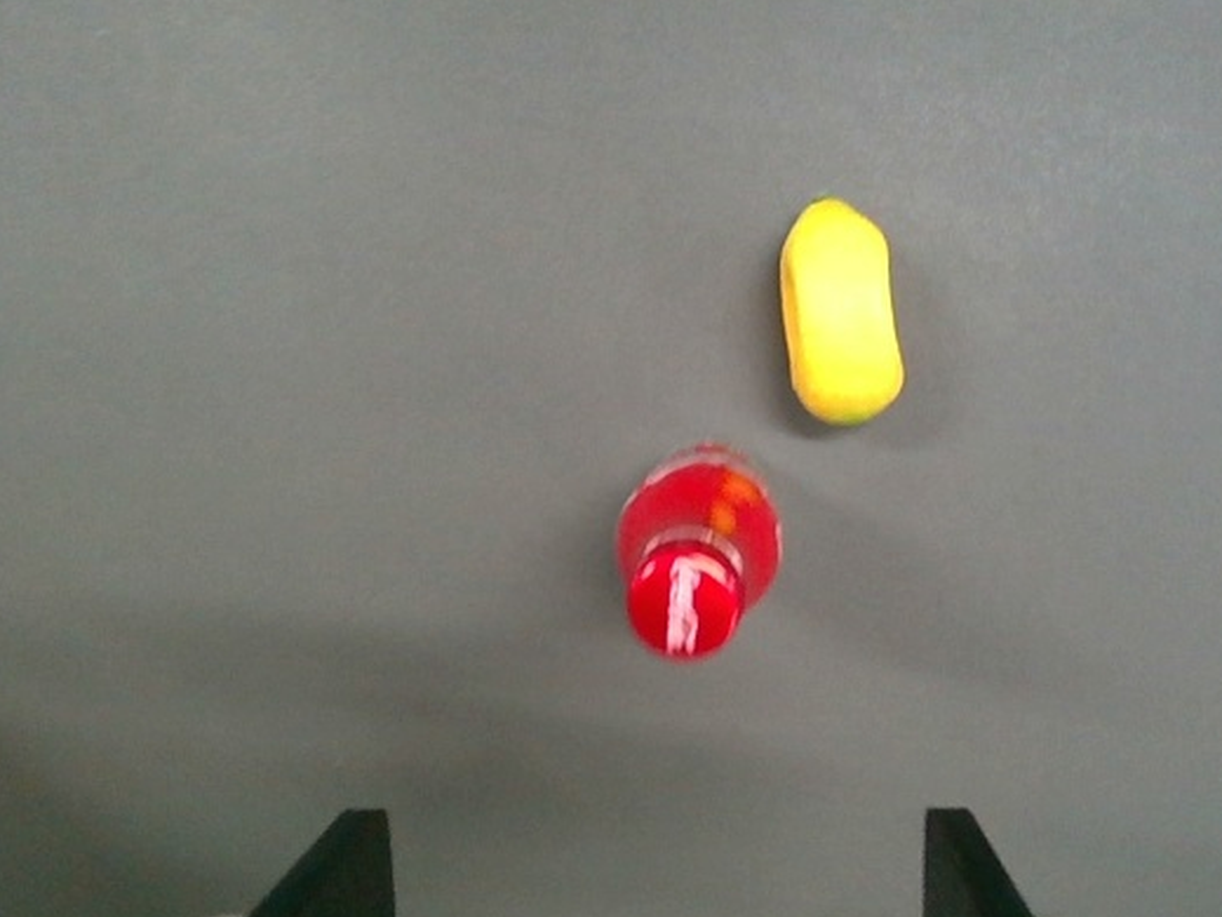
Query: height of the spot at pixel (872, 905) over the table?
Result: 0.0 inches
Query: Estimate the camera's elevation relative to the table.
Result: 15.1 inches
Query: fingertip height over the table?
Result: 9.4 inches
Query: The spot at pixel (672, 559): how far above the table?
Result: 7.0 inches
